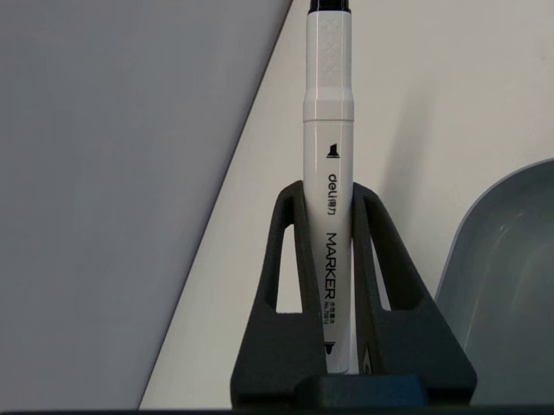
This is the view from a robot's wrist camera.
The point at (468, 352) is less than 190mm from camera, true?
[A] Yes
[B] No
A
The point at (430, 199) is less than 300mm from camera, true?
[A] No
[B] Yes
B
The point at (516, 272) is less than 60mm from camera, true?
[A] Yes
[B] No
B
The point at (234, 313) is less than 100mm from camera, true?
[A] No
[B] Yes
A
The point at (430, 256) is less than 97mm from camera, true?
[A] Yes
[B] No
B
